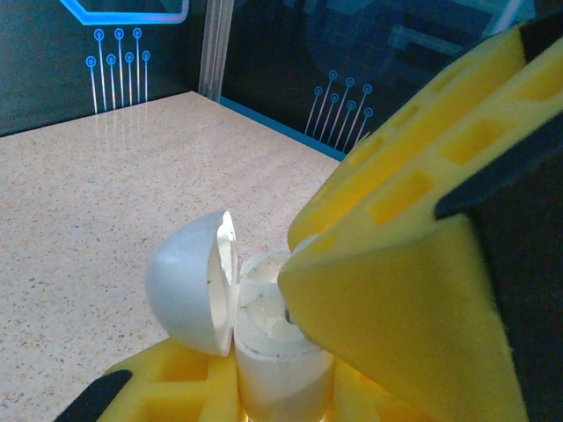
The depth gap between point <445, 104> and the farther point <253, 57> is 65.8 centimetres.
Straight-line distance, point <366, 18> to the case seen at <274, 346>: 65.6 centimetres.
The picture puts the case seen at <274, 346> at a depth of 6.2 centimetres.
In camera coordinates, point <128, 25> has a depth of 56.9 centimetres.
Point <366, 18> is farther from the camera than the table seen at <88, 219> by 19.8 centimetres.
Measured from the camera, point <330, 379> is 6.4 centimetres away.
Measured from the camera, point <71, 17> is 48.7 centimetres away.
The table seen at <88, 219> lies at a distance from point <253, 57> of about 50.1 centimetres.
